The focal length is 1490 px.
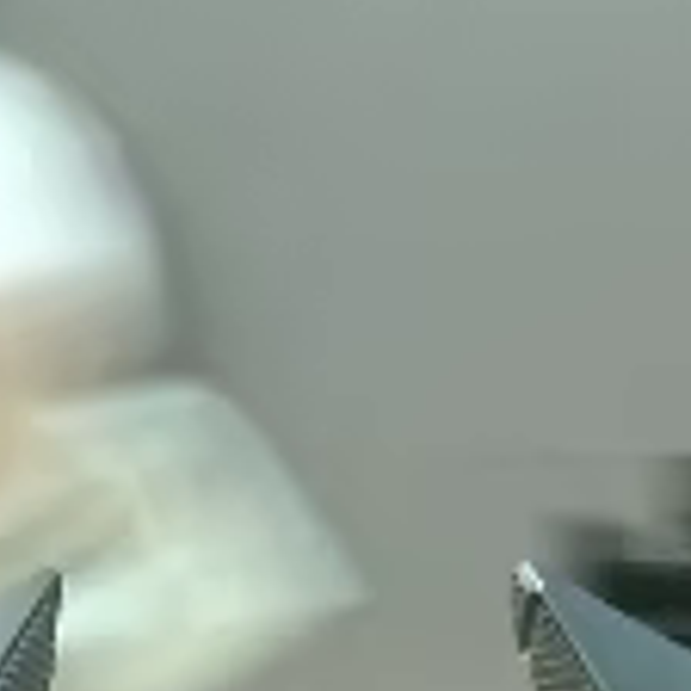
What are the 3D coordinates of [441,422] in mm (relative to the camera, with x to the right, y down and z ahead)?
(29, 24, 459)

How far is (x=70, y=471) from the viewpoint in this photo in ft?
1.554

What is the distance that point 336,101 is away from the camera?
479 mm

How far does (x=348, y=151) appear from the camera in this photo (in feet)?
1.561

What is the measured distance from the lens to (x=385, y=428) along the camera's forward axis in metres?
0.464

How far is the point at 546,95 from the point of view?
0.459m

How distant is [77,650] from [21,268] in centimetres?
12.3

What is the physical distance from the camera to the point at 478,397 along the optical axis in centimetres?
45.7

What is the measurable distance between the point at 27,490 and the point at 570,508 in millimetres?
171

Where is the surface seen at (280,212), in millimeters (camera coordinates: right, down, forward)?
(-21, -43, 480)

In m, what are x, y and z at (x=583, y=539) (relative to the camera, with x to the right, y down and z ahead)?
(0.070, 0.058, 0.443)

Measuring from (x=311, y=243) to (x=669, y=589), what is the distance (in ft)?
0.503

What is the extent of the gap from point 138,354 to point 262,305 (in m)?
0.045

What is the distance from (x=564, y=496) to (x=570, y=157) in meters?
0.103

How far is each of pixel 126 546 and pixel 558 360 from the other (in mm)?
148

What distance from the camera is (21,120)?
1.635ft

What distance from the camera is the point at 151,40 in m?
0.501

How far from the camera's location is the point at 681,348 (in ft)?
1.443
